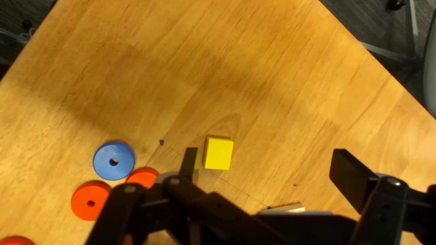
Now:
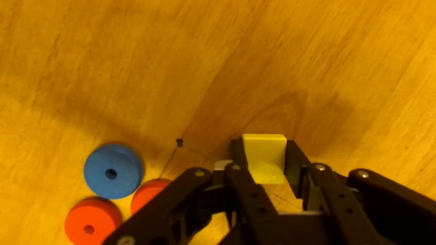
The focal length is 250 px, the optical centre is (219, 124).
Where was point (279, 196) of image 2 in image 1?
[223, 179]
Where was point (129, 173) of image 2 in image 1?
[126, 162]
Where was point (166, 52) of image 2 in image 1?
[158, 84]
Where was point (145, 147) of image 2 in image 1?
[137, 145]
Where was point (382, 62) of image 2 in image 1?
[280, 100]
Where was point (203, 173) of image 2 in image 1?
on the gripper
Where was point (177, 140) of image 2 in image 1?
[160, 140]
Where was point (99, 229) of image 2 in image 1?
[98, 203]
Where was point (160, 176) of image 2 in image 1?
[146, 165]
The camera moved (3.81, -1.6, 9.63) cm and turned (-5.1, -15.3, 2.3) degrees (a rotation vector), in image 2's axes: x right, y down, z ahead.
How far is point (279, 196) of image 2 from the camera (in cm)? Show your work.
Same point in image 1: (223, 179)
Lens distortion: small
Corrected for the turn = (223, 179) rotated by (5.1, 15.3, -2.3) degrees = (293, 156)
Parallax in y = 156 − 196 = -40 px
Pixels from centre = 156 − 124 = 32 px
Depth = (focal length × move down − pixels from centre × move ahead) ÷ parallax = (250 × (-1.6) − 32 × 9.63) ÷ (-40) = (-400 − 308.16) ÷ (-40) = -708.16 ÷ (-40) = 17.7 cm
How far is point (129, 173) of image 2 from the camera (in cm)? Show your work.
Same point in image 1: (126, 162)
Lens distortion: small
Corrected for the turn = (126, 162) rotated by (5.1, 15.3, -2.3) degrees = (198, 140)
Parallax in x = 198 − 129 = 69 px
Pixels from centre = 198 − 219 = -21 px
Depth = (focal length × move right − pixels from centre × move ahead) ÷ parallax = (250 × 3.81 − (-21) × 9.63) ÷ 69 = (952.5 − (-202.23)) ÷ 69 = 1154.73 ÷ 69 = 16.7 cm
